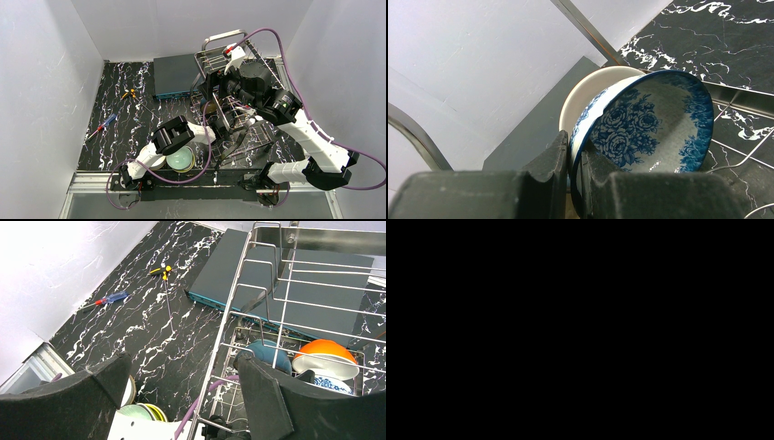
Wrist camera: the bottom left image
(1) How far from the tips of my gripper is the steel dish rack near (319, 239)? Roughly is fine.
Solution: 0.21 m
